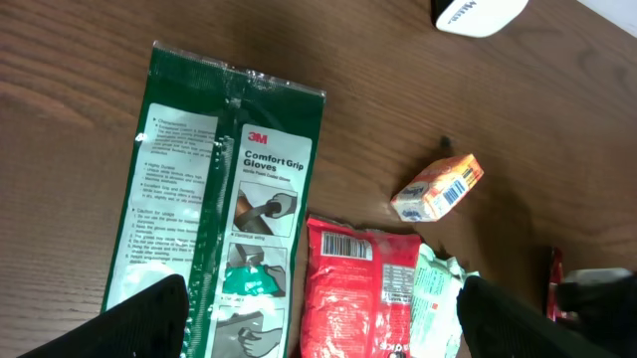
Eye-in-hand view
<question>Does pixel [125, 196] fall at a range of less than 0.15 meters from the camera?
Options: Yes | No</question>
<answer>No</answer>
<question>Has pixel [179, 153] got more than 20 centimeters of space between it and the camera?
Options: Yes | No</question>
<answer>Yes</answer>
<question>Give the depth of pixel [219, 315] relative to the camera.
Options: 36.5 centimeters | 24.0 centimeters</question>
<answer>24.0 centimeters</answer>
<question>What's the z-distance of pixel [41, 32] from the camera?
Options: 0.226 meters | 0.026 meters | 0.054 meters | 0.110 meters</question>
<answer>0.226 meters</answer>
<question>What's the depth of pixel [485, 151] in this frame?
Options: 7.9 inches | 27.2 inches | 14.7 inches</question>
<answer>14.7 inches</answer>
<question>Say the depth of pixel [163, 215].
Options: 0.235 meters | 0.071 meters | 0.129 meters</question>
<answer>0.235 meters</answer>
